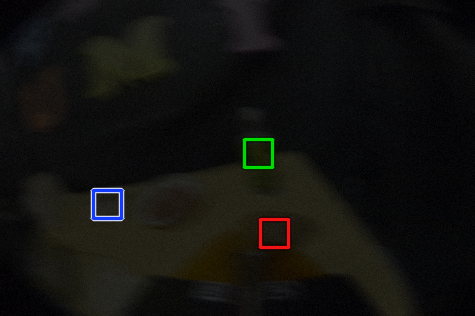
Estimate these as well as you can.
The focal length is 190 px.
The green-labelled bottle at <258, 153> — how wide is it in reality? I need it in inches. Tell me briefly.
Looks like 2.3 inches.
